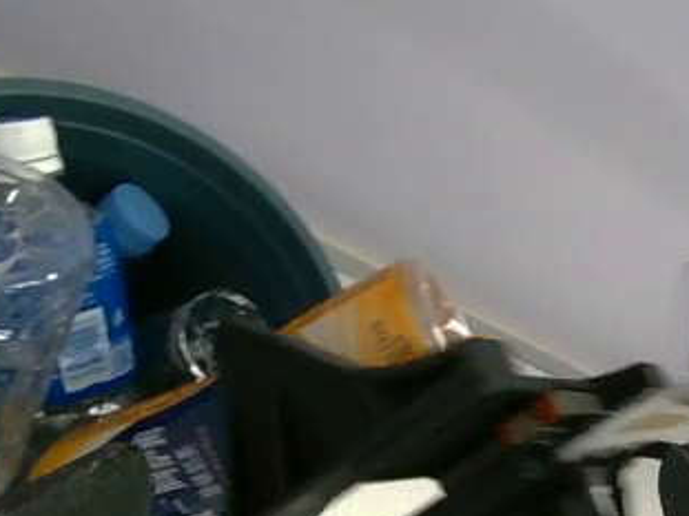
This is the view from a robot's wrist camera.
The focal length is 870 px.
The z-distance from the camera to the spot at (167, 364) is 0.424 meters.
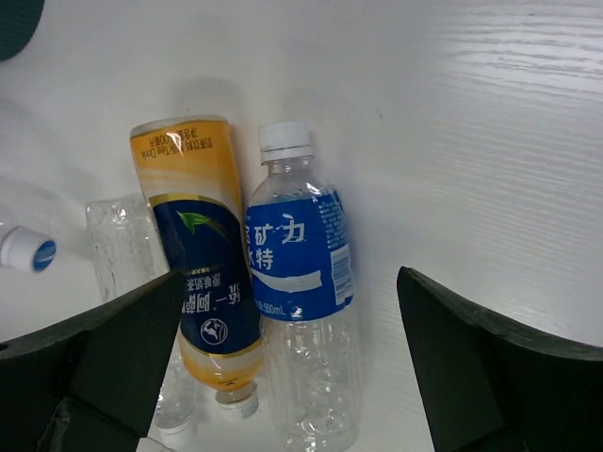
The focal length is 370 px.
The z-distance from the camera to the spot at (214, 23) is 0.256 meters.
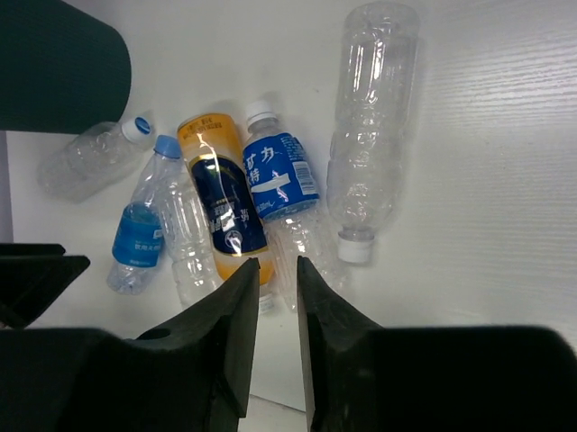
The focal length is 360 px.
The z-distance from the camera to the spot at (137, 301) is 0.527 meters.
